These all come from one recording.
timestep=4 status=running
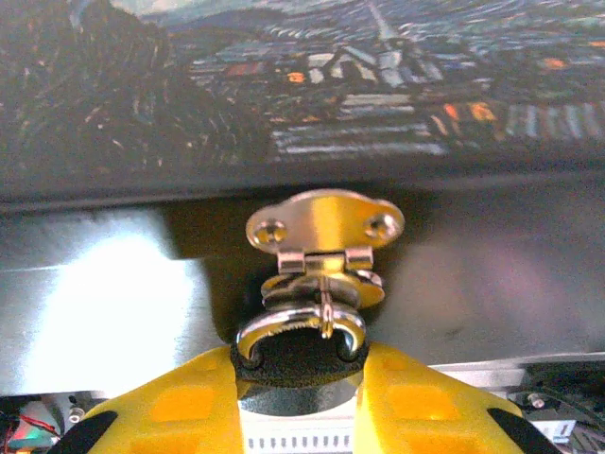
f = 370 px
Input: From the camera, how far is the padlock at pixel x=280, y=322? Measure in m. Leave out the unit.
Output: 0.068
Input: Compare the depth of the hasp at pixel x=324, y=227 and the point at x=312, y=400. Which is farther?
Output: point at x=312, y=400
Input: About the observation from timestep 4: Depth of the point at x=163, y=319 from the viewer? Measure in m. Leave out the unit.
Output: 0.077
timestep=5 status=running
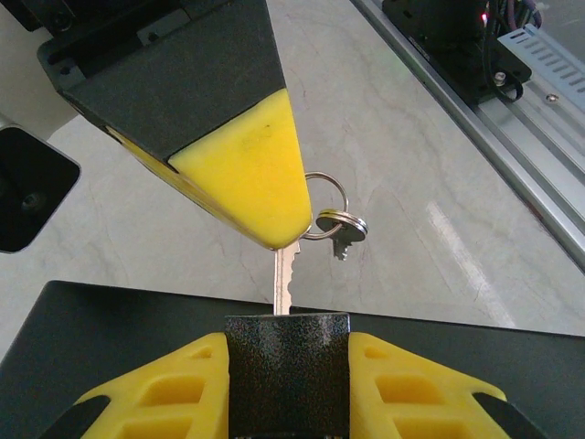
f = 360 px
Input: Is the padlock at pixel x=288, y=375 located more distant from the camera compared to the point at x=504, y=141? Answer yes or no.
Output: no
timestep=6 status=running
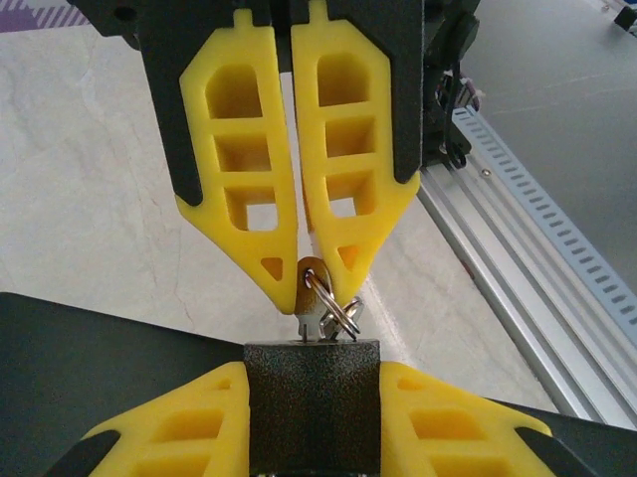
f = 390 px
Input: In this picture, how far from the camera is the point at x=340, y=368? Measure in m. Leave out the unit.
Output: 0.087
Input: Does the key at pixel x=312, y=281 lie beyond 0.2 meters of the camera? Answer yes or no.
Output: no
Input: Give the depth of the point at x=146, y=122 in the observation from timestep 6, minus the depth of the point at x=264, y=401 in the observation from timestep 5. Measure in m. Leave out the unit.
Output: 0.331
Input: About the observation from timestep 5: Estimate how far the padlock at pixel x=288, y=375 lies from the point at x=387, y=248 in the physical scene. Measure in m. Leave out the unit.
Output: 0.245
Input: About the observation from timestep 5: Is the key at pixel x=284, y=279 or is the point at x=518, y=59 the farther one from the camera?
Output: point at x=518, y=59
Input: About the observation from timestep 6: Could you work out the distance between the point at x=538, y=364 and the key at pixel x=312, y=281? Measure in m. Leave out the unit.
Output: 0.305
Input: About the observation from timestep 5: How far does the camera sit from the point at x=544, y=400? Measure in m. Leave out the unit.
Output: 0.103
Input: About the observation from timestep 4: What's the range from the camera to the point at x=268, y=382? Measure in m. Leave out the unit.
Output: 0.078
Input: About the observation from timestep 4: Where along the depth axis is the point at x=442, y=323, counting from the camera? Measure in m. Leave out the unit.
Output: 0.086
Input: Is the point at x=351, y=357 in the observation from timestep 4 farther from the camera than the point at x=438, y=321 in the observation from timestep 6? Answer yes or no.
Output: no
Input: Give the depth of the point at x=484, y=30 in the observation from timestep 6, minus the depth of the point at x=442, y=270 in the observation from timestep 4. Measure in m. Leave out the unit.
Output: 0.526
